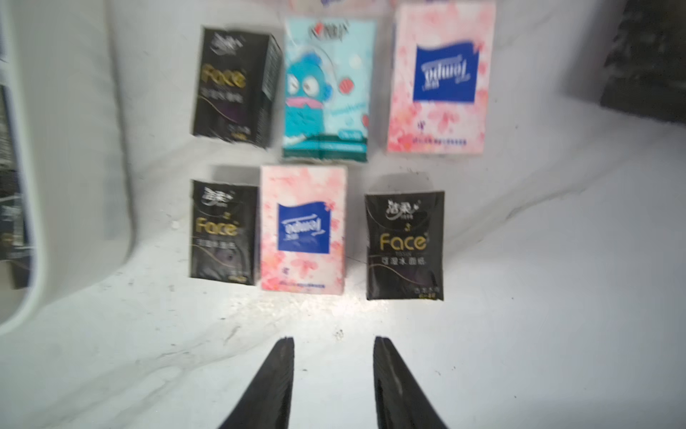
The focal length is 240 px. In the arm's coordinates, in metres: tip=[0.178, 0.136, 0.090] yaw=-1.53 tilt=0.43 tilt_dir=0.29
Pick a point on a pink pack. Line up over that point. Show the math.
Pink pack: pixel (444, 33)
Spot straight below the gripper: (348, 284)
Error right in the picture ≈ 0.052 m
Error up in the picture ≈ 0.138 m
Picture right, in the arm's axes = (cos(yaw), sin(yaw)) = (cos(-1.53), sin(-1.53)) = (0.041, -0.999)
Picture up, in the arm's axes = (-sin(yaw), cos(yaw)) = (0.999, 0.041)
Move = error right × picture right + error up × picture up = 0.052 × (0.041, -0.999) + 0.138 × (0.999, 0.041) = (0.140, -0.046) m
Goal = tip + move = (0.178, 0.136) + (0.140, -0.046) = (0.318, 0.090) m
Length of the move = √(0.140² + (-0.046)²) = 0.147 m
Lined up already (within 0.02 m)? 0.147 ≥ 0.02, so no
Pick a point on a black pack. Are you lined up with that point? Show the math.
Black pack: pixel (403, 216)
Spot straight below the gripper: (348, 284)
Error right in the picture ≈ 0.034 m
Error up in the picture ≈ 0.048 m
Picture right, in the arm's axes = (cos(yaw), sin(yaw)) = (cos(-1.53), sin(-1.53)) = (0.041, -0.999)
Picture up, in the arm's axes = (-sin(yaw), cos(yaw)) = (0.999, 0.041)
Move = error right × picture right + error up × picture up = 0.034 × (0.041, -0.999) + 0.048 × (0.999, 0.041) = (0.049, -0.032) m
Goal = tip + move = (0.178, 0.136) + (0.049, -0.032) = (0.227, 0.104) m
Length of the move = √(0.049² + (-0.032)²) = 0.059 m
Lined up (within 0.02 m)? 0.059 ≥ 0.02, so no
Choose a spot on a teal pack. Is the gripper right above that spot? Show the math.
Teal pack: pixel (329, 45)
Spot straight below the gripper: (348, 284)
Error right in the picture ≈ -0.010 m
Error up in the picture ≈ 0.135 m
Picture right, in the arm's axes = (cos(yaw), sin(yaw)) = (cos(-1.53), sin(-1.53)) = (0.041, -0.999)
Picture up, in the arm's axes = (-sin(yaw), cos(yaw)) = (0.999, 0.041)
Move = error right × picture right + error up × picture up = -0.010 × (0.041, -0.999) + 0.135 × (0.999, 0.041) = (0.134, 0.016) m
Goal = tip + move = (0.178, 0.136) + (0.134, 0.016) = (0.312, 0.152) m
Length of the move = √(0.134² + 0.016²) = 0.135 m
Lined up (within 0.02 m)? 0.135 ≥ 0.02, so no
